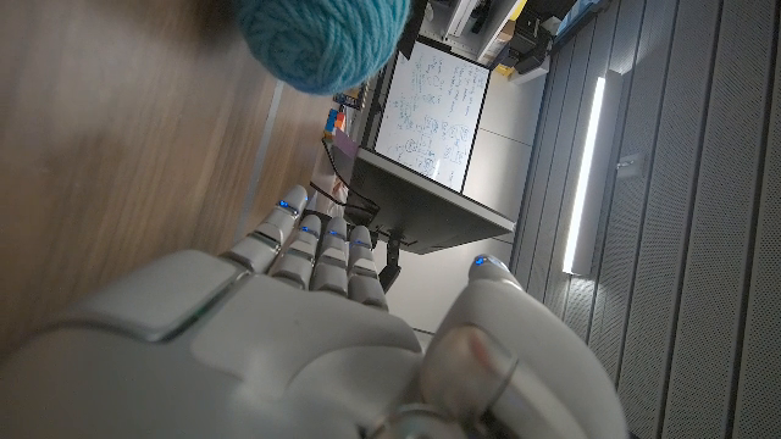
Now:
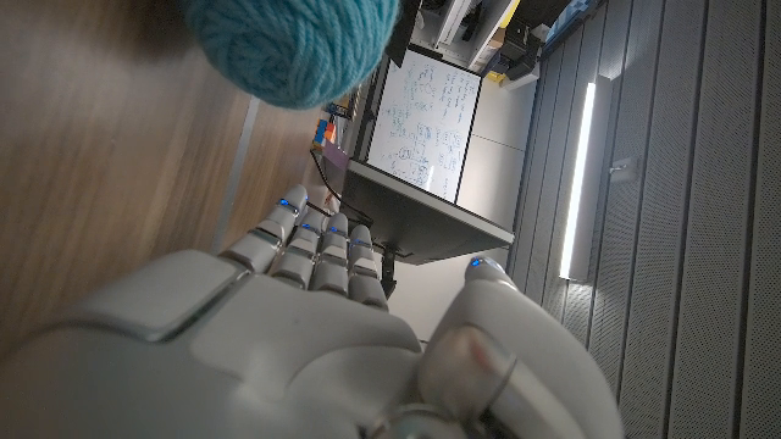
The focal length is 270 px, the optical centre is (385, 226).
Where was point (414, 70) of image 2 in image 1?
[422, 62]
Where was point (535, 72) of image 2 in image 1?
[544, 66]
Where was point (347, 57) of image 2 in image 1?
[366, 51]
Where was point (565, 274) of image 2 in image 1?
[568, 269]
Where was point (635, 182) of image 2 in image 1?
[641, 178]
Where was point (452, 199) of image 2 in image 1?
[457, 189]
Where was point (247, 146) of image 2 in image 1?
[271, 129]
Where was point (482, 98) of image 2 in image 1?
[490, 91]
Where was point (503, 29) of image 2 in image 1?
[513, 22]
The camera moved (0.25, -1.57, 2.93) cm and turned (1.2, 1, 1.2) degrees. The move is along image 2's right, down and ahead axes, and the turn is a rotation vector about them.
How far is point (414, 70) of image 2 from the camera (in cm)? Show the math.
Same point in image 1: (422, 62)
Lens distortion: small, but non-square pixels can throw off triangulation
Depth by eye: about 216.2 cm
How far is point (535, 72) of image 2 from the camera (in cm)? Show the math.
Same point in image 1: (544, 66)
Lens distortion: small, but non-square pixels can throw off triangulation
Depth by eye: about 244.3 cm
